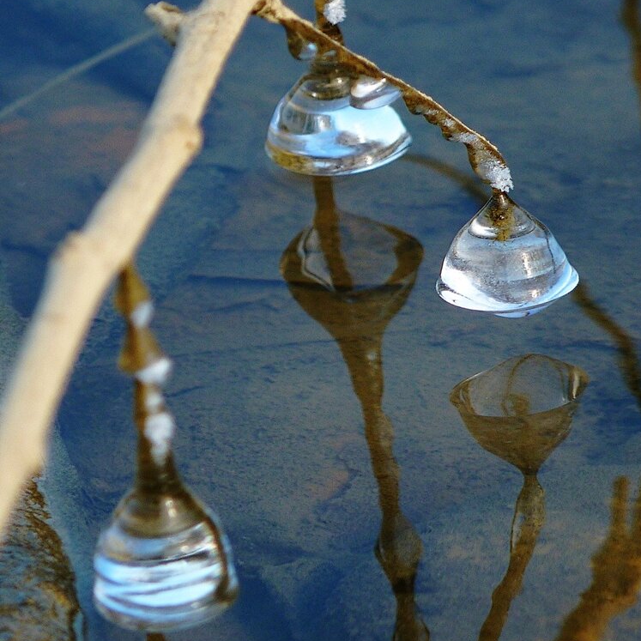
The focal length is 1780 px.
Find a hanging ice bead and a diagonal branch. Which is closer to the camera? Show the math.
Hanging ice bead: at (159, 509), depth: about 33.3 cm
Diagonal branch: at (411, 95), depth: about 39.9 cm
Depths: 33.3 < 39.9
Closer: hanging ice bead
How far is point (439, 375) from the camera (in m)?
0.45
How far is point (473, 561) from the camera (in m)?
0.39
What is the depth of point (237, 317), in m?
0.48
